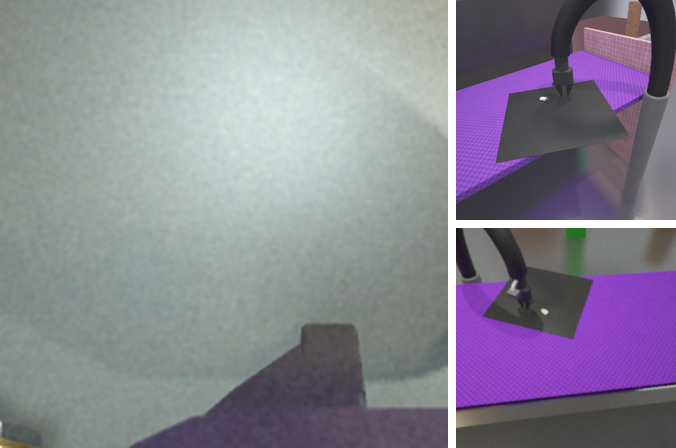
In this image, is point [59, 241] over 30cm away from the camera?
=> No
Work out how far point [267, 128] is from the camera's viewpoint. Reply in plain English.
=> Depth: 12.0cm.
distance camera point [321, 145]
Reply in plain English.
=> Around 12.0cm.
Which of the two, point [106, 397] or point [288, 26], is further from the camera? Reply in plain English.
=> Point [106, 397] sits farther back.
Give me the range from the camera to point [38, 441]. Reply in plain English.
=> Its depth is about 14.0cm.
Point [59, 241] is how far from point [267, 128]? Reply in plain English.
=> Roughly 4.2cm.
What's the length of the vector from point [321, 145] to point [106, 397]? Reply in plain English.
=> About 6.3cm apart.
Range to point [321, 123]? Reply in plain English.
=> 11.9cm from the camera.
